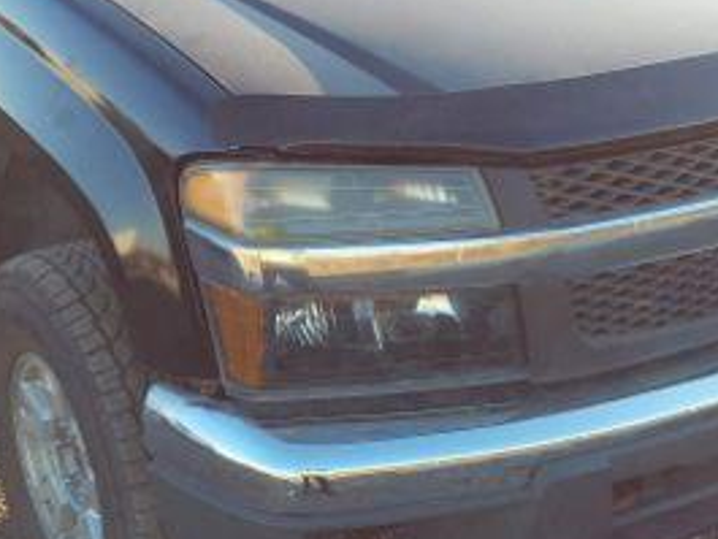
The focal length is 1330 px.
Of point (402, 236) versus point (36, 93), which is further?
point (36, 93)

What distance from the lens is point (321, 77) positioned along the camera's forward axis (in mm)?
2050

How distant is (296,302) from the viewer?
1.97m

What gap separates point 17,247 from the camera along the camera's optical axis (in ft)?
9.38

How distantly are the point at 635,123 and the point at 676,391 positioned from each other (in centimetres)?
43

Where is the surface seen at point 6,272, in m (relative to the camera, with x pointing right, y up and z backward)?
(-0.67, -0.01, -2.51)

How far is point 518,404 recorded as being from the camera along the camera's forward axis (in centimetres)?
204

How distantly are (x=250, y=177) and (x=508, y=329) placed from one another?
1.48ft

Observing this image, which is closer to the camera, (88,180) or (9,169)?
(88,180)

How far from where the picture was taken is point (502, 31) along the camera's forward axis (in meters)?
2.21

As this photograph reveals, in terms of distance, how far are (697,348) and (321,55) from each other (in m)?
0.77

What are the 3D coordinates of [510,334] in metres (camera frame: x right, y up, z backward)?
(0.23, -0.10, -2.03)

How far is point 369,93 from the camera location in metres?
2.01

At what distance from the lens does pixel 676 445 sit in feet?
6.87

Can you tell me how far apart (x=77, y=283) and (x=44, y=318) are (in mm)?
88

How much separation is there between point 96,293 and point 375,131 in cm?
67

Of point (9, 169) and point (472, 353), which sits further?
point (9, 169)

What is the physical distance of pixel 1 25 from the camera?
2.51 m

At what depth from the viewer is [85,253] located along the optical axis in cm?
243

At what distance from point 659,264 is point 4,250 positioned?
1.48 meters

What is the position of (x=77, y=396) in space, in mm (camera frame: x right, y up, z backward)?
(-496, -224, -2311)
